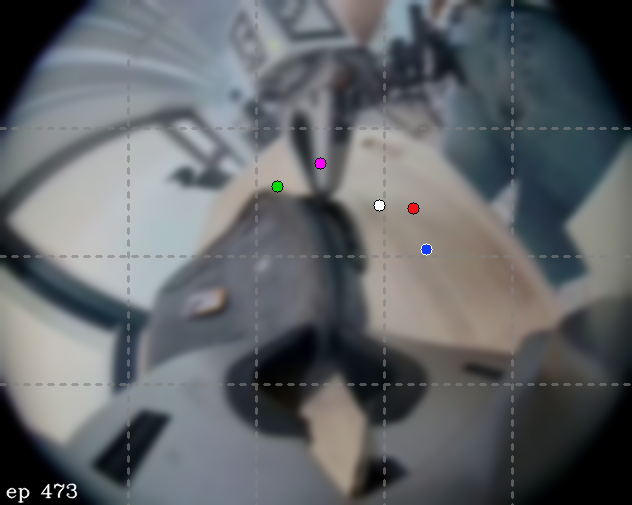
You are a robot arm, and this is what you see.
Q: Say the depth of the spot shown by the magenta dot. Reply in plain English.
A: The camera is 11.8cm from the spot shown by the magenta dot.
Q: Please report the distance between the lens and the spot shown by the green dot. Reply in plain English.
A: I'd estimate 34.2cm.
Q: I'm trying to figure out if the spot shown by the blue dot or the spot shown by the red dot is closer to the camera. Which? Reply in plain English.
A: The spot shown by the blue dot is nearer the lens.
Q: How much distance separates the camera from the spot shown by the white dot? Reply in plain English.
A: Depth: 17.3cm.
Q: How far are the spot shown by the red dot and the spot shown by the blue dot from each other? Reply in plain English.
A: 5.3cm
